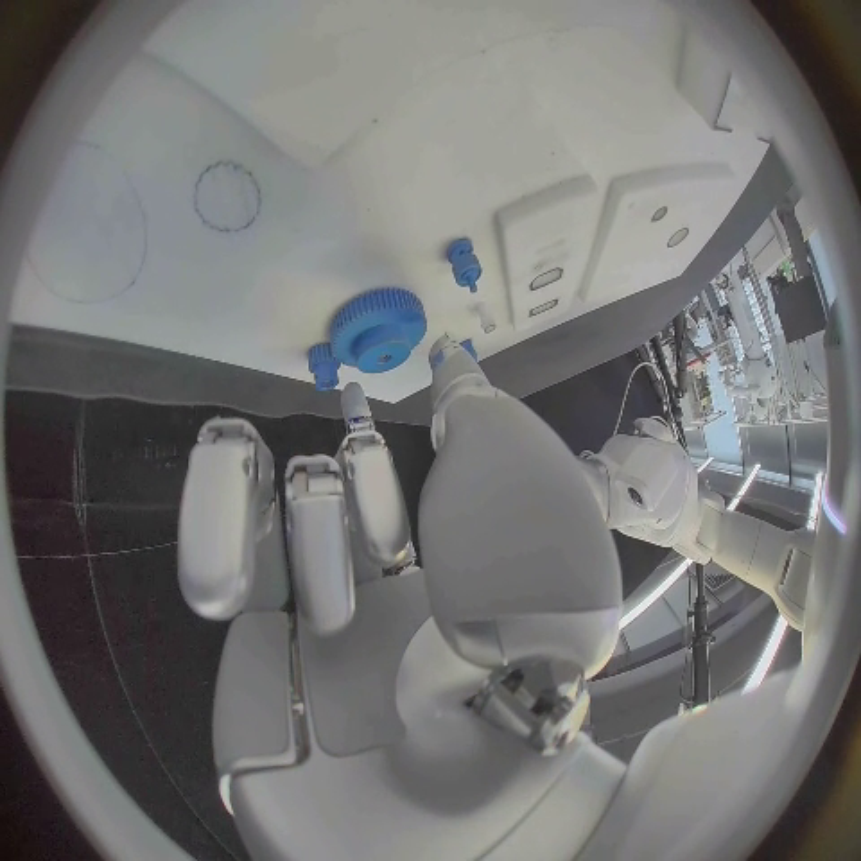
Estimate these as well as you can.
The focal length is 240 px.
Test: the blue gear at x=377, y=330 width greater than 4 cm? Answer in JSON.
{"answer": true}
